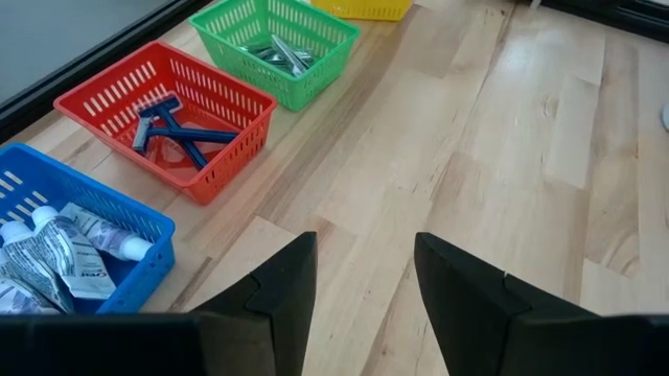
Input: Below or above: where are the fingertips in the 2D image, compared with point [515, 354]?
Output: Above
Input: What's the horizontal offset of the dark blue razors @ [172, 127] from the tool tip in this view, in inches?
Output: Left: 6.4 inches
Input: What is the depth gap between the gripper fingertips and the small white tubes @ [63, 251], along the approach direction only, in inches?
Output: 4.1 inches
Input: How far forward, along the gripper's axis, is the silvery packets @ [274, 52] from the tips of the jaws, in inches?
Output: 13.4 inches
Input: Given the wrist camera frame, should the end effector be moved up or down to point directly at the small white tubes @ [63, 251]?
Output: Down
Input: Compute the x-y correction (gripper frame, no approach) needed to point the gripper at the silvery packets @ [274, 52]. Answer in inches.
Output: Left: 3.4 inches, up: 2.9 inches
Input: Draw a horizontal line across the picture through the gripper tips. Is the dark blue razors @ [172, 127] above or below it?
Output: Above
